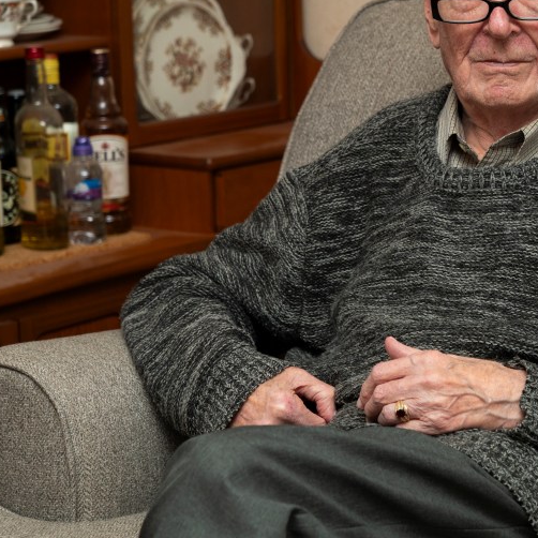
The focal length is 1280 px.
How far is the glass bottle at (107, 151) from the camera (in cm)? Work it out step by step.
Edge pixels: (92, 63), (130, 225)
True span ~ 33.1 cm
Span in the image = sqrt((130 - 92)**2 + (225 - 63)**2) = 166 px
Depth = focal length * true span / span in the image = 1280 * 33.1 / 166 = 255.2 cm
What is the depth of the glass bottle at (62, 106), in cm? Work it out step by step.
Edge pixels: (44, 56), (77, 136)
True span ~ 16.9 cm
Span in the image = sqrt((77 - 44)**2 + (136 - 56)**2) = 87 px
Depth = focal length * true span / span in the image = 1280 * 16.9 / 87 = 248.6 cm
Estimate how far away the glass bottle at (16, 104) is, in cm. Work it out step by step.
Edge pixels: (15, 88), (15, 120)
True span ~ 6.1 cm
Span in the image = 120 - 88 = 32 px
Depth = focal length * true span / span in the image = 1280 * 6.1 / 32 = 244.0 cm
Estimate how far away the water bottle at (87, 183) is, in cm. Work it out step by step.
Edge pixels: (80, 136), (87, 244)
True span ~ 20.6 cm
Span in the image = sqrt((87 - 80)**2 + (244 - 136)**2) = 108 px
Depth = focal length * true span / span in the image = 1280 * 20.6 / 108 = 244.1 cm
